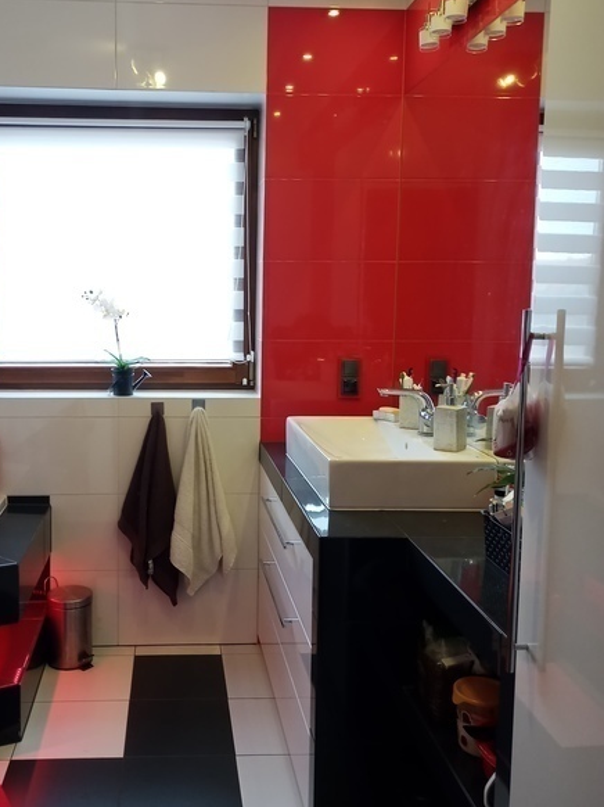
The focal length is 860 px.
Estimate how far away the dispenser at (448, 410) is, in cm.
240.7
